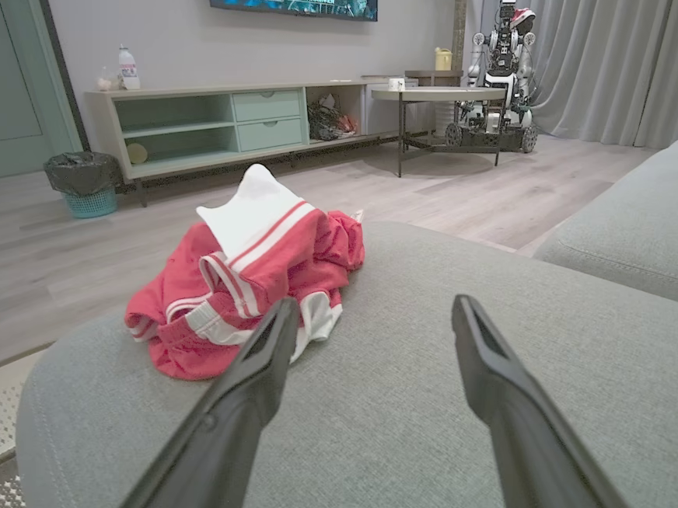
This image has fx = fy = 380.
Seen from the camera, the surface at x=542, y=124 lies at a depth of 11.8ft.
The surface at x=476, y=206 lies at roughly 5.8ft from the camera.
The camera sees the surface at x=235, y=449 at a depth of 0.2ft.
